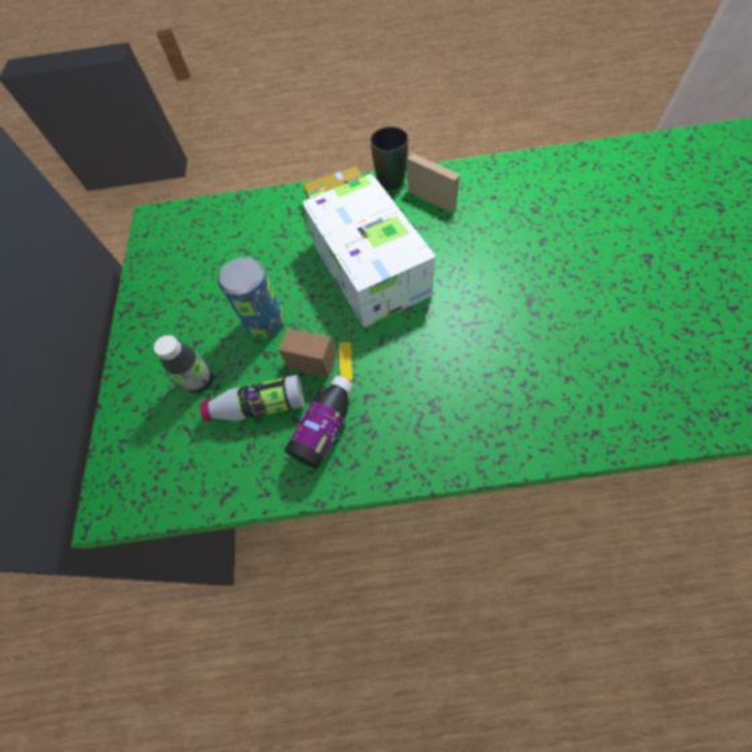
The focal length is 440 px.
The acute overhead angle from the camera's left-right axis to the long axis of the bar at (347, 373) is 86 degrees.
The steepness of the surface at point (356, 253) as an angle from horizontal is 0 degrees.
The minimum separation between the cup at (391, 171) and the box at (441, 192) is 0.9 cm.
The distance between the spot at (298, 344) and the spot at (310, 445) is 15.1 cm.
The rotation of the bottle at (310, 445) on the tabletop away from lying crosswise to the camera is 64 degrees.
